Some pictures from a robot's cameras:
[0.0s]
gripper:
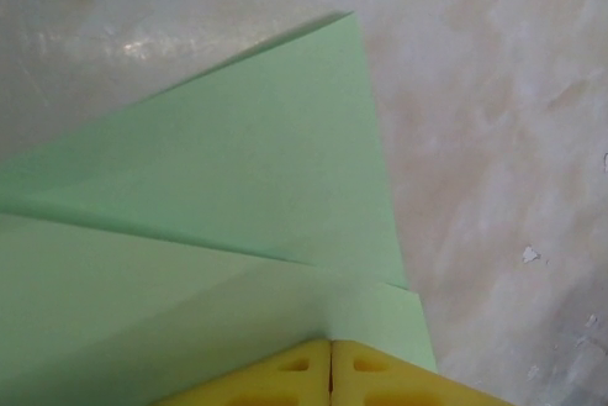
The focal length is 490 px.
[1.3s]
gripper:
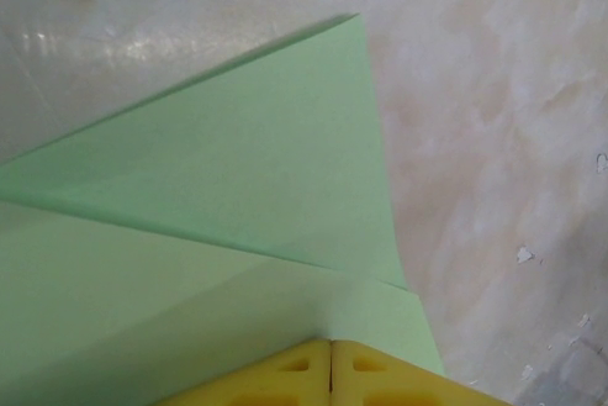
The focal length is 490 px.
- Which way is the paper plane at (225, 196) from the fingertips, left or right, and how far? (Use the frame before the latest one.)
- 15 mm to the left
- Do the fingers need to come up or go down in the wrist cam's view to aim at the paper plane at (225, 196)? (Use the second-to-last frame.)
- up
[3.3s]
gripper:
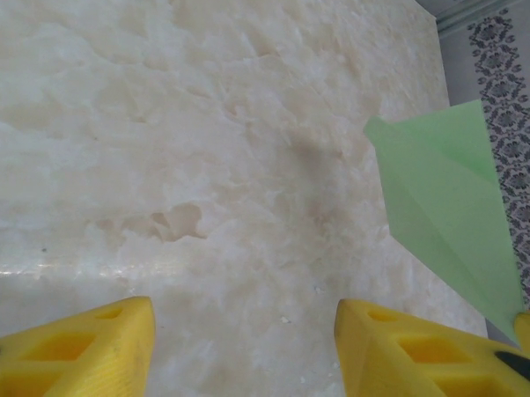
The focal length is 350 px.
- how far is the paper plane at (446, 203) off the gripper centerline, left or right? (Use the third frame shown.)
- 149 mm to the right
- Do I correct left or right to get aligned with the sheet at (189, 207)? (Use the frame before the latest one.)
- left
